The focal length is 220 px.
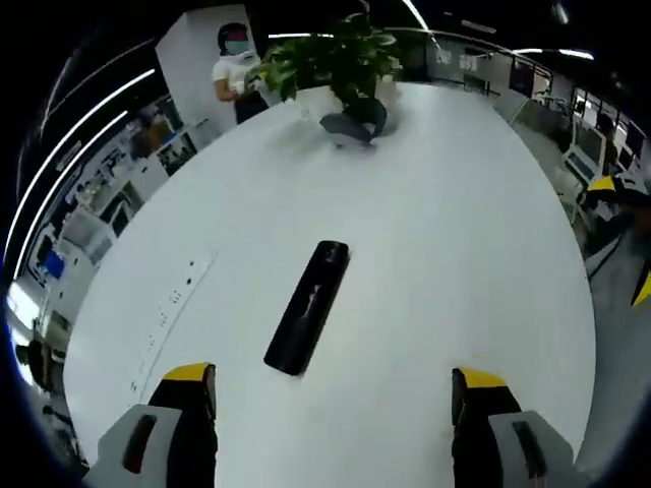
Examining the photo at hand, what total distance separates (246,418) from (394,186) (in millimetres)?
362

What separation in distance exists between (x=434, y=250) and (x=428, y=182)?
5.54 inches

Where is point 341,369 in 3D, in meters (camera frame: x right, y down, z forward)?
(0.004, 0.099, 0.180)

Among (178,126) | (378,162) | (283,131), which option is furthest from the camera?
(178,126)

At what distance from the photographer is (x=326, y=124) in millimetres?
360

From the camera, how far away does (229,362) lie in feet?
0.639

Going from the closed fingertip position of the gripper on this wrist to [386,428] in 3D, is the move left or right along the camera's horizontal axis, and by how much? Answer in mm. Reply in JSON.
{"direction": "right", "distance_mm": 45}

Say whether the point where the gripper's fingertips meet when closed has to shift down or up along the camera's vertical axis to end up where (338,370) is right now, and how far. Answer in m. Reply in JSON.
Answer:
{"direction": "down", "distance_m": 0.050}

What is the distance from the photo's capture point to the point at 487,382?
67 mm

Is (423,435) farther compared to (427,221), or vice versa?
(427,221)

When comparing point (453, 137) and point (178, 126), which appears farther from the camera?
point (178, 126)

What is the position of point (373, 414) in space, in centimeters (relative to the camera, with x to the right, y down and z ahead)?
(3.2, 13.3, 15.0)

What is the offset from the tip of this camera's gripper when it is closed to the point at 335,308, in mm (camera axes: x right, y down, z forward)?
(1, -2, 92)

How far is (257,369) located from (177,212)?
0.437 meters

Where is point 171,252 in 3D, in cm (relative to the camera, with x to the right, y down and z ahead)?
(-31.4, -1.6, 32.1)

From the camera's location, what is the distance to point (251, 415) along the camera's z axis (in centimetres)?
15.9

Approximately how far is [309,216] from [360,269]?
11.8 centimetres

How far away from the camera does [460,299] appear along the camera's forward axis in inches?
7.74

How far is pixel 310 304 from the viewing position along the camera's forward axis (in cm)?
20.9

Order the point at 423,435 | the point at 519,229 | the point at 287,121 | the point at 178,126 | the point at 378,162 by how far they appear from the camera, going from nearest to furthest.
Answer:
1. the point at 423,435
2. the point at 519,229
3. the point at 378,162
4. the point at 287,121
5. the point at 178,126

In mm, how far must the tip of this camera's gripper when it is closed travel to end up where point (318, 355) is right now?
78

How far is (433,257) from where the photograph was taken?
23.1 cm

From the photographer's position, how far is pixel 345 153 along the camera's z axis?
401mm

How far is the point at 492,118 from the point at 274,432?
3.386ft

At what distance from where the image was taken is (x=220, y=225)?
333 millimetres

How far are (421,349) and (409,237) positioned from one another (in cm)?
13.4

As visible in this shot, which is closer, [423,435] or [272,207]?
[423,435]
